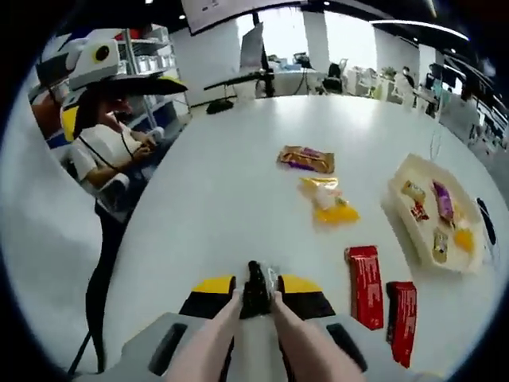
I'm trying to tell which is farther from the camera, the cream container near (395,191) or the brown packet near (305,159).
brown packet
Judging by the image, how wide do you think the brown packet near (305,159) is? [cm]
3.0
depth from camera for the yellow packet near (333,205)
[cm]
16.5
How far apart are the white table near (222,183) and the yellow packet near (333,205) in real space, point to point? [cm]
15.3
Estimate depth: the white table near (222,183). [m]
0.239
